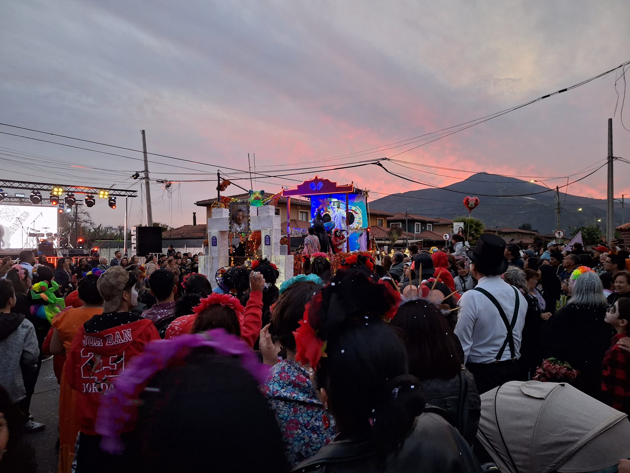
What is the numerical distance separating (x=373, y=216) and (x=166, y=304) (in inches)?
1784

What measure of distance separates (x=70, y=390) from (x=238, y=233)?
11.9 metres

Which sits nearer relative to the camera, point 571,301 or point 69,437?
point 69,437

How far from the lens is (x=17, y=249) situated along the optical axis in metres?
25.0

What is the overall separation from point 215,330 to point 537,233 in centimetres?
7180

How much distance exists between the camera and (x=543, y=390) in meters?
2.00

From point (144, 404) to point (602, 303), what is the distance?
151 inches

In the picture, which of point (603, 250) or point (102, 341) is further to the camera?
point (603, 250)

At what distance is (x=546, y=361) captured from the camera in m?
3.53

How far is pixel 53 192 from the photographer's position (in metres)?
23.7

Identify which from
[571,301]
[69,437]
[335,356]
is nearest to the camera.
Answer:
[335,356]

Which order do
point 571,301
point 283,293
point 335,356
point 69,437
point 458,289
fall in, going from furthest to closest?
point 458,289, point 571,301, point 69,437, point 283,293, point 335,356

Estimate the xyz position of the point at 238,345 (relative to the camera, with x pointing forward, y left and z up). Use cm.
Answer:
(129, 24, -35)

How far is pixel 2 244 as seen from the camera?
23.7 metres

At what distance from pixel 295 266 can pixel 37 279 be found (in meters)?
8.73

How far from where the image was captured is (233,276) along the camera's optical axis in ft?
15.0

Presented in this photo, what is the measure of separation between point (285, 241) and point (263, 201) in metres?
3.34

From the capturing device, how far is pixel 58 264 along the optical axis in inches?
389

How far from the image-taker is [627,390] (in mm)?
2680

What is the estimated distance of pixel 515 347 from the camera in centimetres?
316

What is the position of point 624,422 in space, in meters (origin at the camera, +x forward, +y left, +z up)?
(1.87, -1.43, -0.86)

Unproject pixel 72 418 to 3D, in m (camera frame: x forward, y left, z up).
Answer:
(2.84, 1.70, -1.28)

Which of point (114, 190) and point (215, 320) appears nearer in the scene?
point (215, 320)
